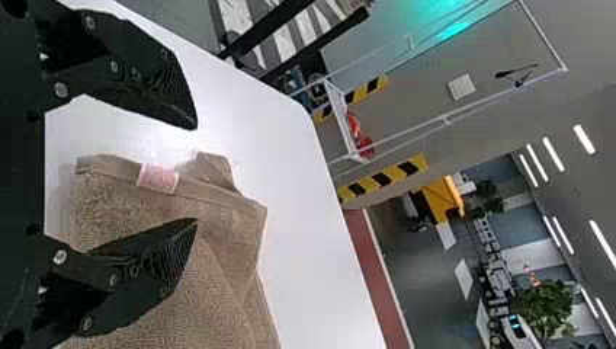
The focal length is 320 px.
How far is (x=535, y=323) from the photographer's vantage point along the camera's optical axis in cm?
692.3

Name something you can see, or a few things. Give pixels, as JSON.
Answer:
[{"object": "towel", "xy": [211, 290]}]

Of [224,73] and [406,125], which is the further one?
[406,125]

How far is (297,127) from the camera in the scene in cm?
54.4

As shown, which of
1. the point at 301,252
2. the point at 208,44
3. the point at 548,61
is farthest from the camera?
the point at 208,44

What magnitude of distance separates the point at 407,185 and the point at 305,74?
1.22 metres

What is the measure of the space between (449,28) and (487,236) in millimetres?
13602

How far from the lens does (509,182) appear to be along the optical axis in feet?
43.58

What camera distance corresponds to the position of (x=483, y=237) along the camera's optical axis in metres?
13.34

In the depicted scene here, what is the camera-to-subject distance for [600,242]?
6.61 meters

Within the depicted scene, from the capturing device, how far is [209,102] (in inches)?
14.91

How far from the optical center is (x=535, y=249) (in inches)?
500.44

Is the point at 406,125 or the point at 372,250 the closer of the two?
the point at 406,125

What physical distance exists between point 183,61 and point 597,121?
18.858 ft

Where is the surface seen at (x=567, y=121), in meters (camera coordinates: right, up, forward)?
(1.649, 0.329, 1.981)

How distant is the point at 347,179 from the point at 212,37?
135.2 cm

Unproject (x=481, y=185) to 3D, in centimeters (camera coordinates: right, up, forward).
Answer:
(744.1, -52.6, 1342.7)

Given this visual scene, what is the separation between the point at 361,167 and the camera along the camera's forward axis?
6.975ft
